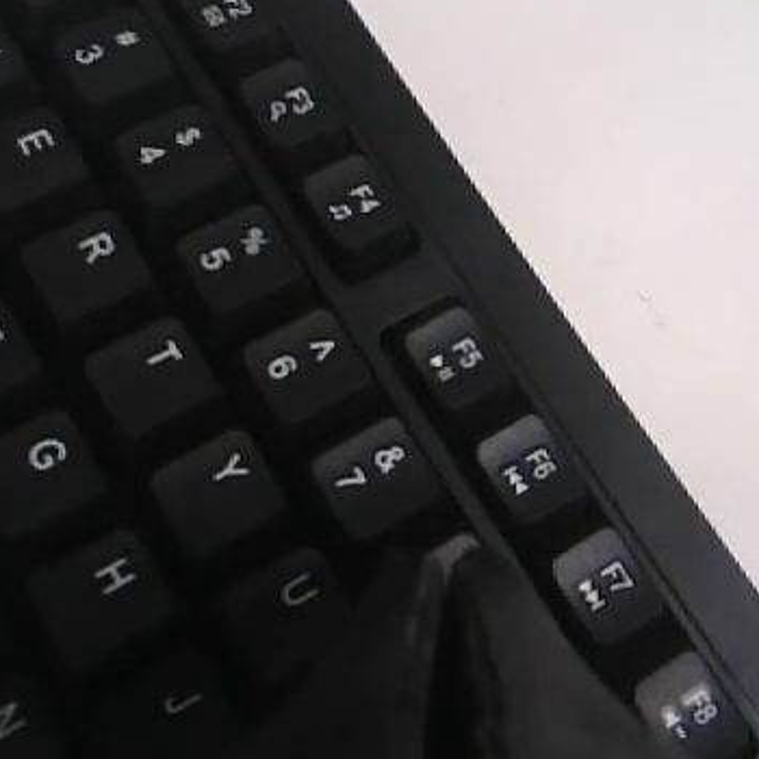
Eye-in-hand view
the keyboard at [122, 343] lateral side relative to the gripper: left
gripper advance to level with the keyboard (cm): 4.0
the keyboard vertical displacement from TCP boresight, wrist camera (cm): up by 2.7
